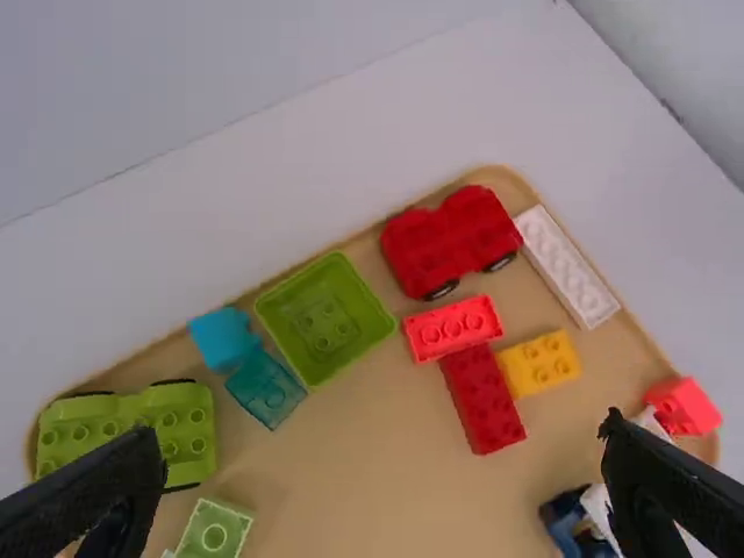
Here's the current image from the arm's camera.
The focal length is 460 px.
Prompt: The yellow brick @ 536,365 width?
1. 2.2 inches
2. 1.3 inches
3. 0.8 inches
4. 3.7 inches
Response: 2

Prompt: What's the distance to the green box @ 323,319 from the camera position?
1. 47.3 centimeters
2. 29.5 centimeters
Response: 2

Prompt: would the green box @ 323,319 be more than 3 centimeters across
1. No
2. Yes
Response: 2

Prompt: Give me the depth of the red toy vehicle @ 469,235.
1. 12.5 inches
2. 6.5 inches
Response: 1

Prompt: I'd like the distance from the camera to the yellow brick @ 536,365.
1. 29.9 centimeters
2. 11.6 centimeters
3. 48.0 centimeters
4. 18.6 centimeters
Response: 1

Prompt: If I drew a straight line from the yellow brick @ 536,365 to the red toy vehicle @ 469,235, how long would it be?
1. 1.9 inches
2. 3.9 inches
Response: 2

